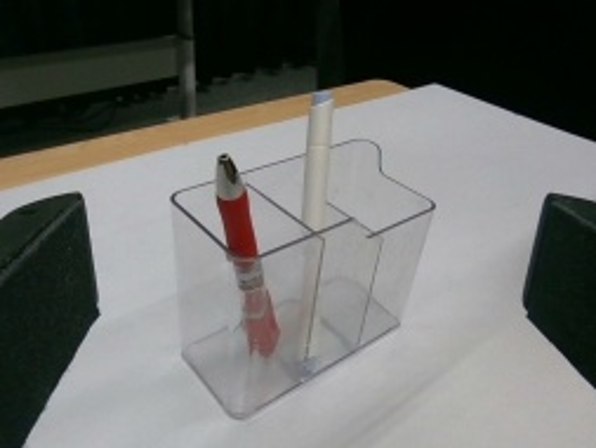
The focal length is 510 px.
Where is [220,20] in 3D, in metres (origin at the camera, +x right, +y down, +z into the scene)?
(-0.378, -0.984, 2.484)

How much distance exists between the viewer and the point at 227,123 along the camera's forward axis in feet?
1.99

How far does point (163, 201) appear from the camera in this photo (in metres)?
0.42

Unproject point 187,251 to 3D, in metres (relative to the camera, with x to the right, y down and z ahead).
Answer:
(-0.051, 0.013, 0.234)

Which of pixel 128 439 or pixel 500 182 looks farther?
pixel 500 182

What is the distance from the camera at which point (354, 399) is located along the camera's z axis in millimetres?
274

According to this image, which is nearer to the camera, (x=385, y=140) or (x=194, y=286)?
(x=194, y=286)

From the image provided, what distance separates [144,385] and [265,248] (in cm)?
10.0

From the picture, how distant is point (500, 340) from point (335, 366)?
108 mm

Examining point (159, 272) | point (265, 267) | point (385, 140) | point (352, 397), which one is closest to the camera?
point (265, 267)

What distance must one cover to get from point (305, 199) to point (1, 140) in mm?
2105

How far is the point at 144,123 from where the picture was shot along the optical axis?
2194mm

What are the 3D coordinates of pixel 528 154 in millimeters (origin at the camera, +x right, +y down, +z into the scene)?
(247, -74, 563)

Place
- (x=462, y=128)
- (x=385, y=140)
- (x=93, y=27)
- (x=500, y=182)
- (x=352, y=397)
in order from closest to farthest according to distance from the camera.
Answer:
(x=352, y=397) → (x=500, y=182) → (x=385, y=140) → (x=462, y=128) → (x=93, y=27)

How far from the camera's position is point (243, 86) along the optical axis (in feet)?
8.90

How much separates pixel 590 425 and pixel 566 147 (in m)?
0.40

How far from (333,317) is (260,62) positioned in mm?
2661

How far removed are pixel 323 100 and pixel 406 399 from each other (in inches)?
6.55

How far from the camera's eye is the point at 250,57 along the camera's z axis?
2699 millimetres

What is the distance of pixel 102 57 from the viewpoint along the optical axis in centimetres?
175.3

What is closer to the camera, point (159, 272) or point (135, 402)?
point (135, 402)

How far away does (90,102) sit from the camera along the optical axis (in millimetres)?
2277

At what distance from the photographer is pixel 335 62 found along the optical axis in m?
1.56
